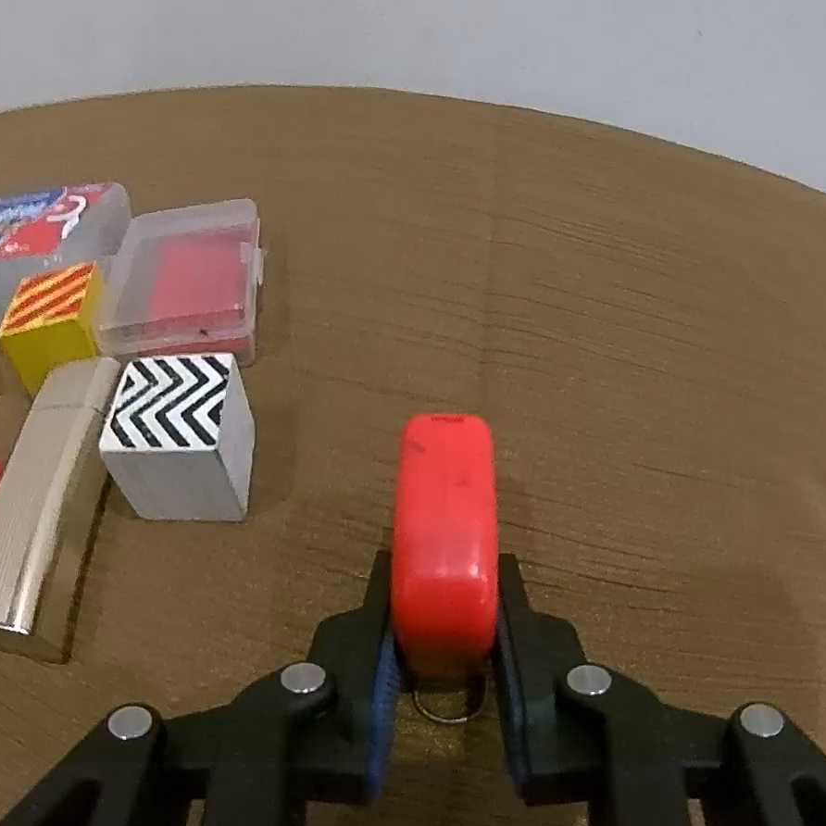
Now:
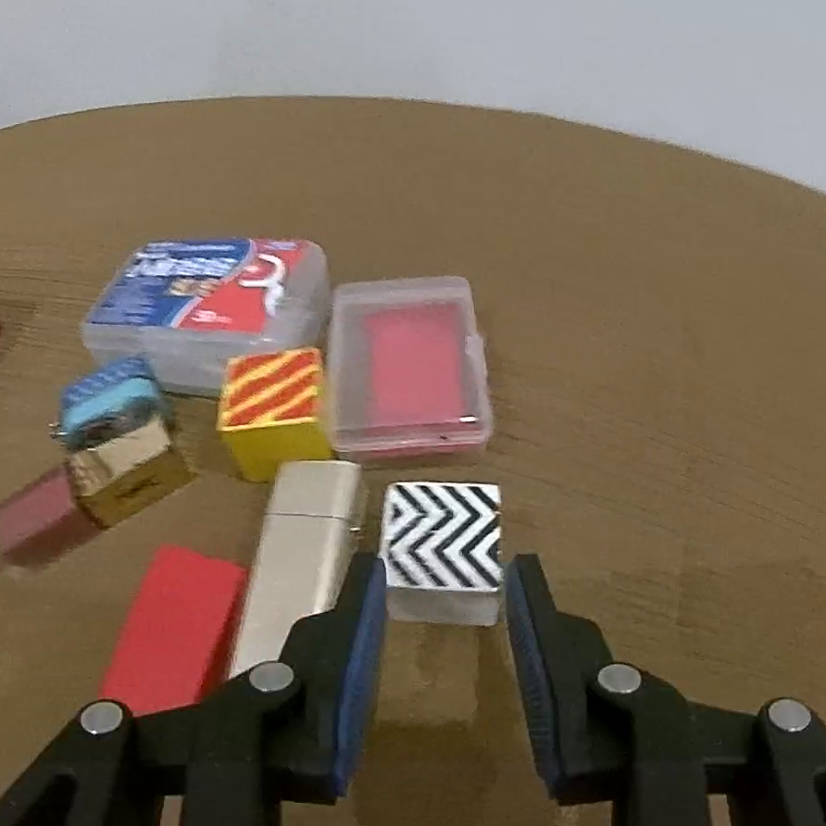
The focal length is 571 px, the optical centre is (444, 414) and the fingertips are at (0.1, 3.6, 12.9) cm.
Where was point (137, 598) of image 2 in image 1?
out of view
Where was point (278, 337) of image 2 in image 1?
[67, 257]
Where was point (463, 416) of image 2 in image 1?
[224, 308]
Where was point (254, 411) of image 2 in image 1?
[29, 316]
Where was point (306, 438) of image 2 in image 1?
[72, 337]
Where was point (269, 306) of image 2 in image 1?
[64, 234]
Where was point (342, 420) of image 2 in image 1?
[110, 322]
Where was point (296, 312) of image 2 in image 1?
[91, 239]
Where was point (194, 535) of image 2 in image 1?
out of view
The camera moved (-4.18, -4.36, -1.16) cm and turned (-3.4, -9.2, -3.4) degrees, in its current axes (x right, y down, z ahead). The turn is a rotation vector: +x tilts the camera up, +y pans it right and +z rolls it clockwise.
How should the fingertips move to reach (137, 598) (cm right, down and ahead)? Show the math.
Same point in image 1: out of view, so can't triangulate
Estimated depth ~ 13.9 cm
Right of the camera ~ -8.7 cm
Down from the camera ~ 5.2 cm
From the fingertips = (right, down, depth) - fingertips = (-8.7, 5.2, 13.9) - (0.1, 3.6, 12.9) = (-8.8, 1.6, 1.0) cm
Between the fingers? no
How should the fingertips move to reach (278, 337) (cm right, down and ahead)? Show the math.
Same point in image 1: (67, 257)
Lens distortion: too large to triangulate
Estimated depth ~ 18.0 cm
Right of the camera ~ -5.4 cm
Down from the camera ~ -2.5 cm
From the fingertips = (right, down, depth) - fingertips = (-5.4, -2.5, 18.0) - (0.1, 3.6, 12.9) = (-5.5, -6.1, 5.1) cm
Between the fingers? no
